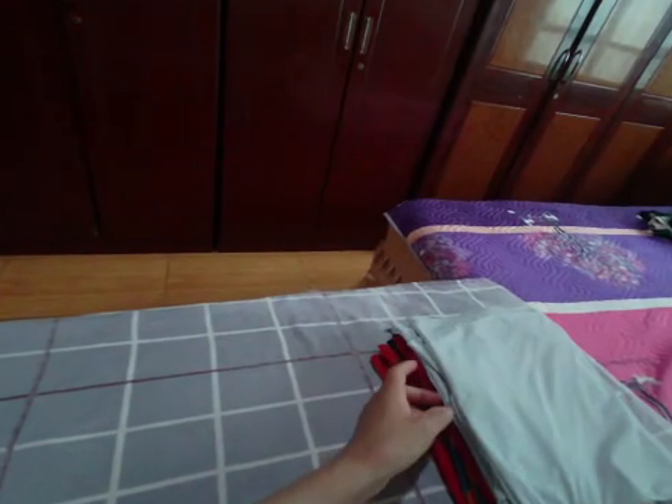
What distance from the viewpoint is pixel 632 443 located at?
38.5 centimetres

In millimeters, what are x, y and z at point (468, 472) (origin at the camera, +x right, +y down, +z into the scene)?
(110, 239, 354)

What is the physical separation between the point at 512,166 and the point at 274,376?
1.575m

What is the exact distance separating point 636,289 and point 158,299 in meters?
1.436

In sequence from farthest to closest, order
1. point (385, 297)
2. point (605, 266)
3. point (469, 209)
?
1. point (469, 209)
2. point (605, 266)
3. point (385, 297)

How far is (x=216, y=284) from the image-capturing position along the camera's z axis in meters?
1.626

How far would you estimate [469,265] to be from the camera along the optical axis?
1.027 m

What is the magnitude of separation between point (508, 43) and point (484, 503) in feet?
5.193

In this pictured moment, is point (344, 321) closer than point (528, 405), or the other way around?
point (528, 405)

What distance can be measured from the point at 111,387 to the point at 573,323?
83.9 cm

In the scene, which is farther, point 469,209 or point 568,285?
point 469,209

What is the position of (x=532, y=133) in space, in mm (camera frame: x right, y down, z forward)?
(772, -617, 1604)

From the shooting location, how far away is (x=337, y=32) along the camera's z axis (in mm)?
1251

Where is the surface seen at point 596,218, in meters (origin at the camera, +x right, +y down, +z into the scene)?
(0.904, -0.152, 1.404)

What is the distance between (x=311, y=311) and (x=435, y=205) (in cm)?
84.7

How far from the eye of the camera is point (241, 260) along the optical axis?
1.773 metres

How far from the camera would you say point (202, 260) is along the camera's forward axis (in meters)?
1.763

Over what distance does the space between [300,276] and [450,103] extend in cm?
99.1

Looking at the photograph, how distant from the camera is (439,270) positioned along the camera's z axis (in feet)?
3.447

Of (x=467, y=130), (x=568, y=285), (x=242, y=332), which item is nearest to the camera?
(x=242, y=332)

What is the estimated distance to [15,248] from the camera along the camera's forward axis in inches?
66.38

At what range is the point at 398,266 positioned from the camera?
4.066 ft
